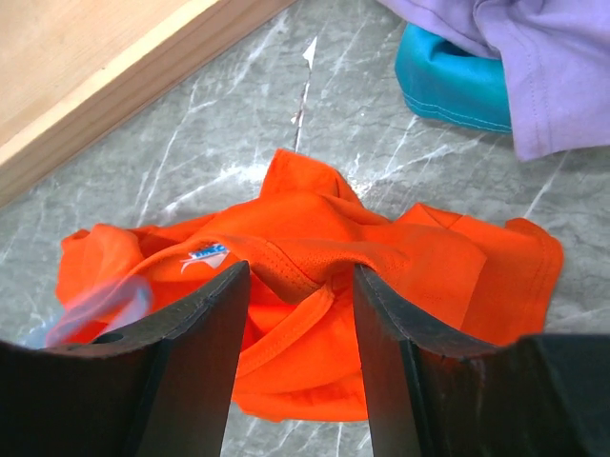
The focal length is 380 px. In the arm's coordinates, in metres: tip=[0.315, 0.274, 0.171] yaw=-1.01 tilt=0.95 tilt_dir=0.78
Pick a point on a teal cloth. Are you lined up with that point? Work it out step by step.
Teal cloth: pixel (454, 86)
Going straight down, the gripper lands at: (365, 258)
Offset right in the image ≈ 0.066 m
Offset up in the image ≈ 0.107 m
Image right, in the arm's axes = (cos(yaw), sin(yaw)) = (cos(-1.01), sin(-1.01)) = (0.532, -0.847)
Image up, in the arm's axes = (-sin(yaw), cos(yaw)) = (0.847, 0.532)
Move = offset right * image right + offset up * image up = 0.066 * (0.532, -0.847) + 0.107 * (0.847, 0.532) = (0.126, 0.001) m
Goal = tip + move = (0.315, 0.274) + (0.126, 0.001) = (0.441, 0.275) m
Distance to move = sqrt(0.126^2 + 0.001^2) = 0.126 m
Lined up (within 0.02 m)? 0.126 >= 0.02, so no
